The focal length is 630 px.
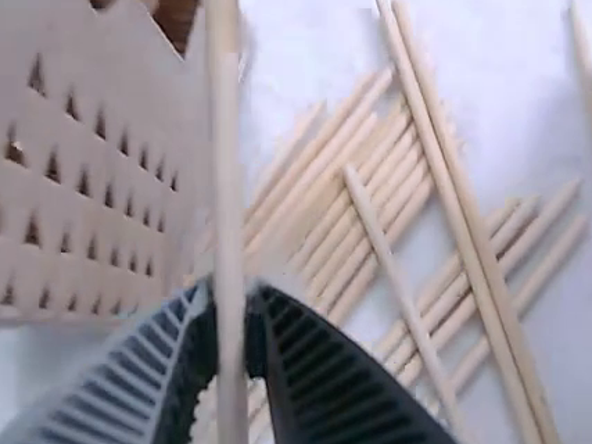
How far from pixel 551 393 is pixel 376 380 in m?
0.148

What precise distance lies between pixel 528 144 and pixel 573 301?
5.8cm

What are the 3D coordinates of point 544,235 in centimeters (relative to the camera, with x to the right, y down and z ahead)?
(8.9, 0.4, 23.6)

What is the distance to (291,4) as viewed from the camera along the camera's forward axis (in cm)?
25.8

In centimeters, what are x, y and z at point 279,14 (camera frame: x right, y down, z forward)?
(-0.7, -8.6, 25.8)

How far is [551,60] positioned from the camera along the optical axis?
9.63 inches

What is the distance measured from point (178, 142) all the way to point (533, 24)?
143 millimetres

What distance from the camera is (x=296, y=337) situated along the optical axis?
0.121 metres

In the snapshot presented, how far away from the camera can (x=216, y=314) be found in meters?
0.128

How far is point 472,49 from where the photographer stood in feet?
0.811

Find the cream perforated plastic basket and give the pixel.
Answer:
[54,201]

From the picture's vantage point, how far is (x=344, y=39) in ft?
0.832

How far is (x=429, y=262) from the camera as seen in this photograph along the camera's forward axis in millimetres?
241

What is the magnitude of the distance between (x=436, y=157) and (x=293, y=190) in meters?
0.056

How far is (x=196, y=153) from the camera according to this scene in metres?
0.251
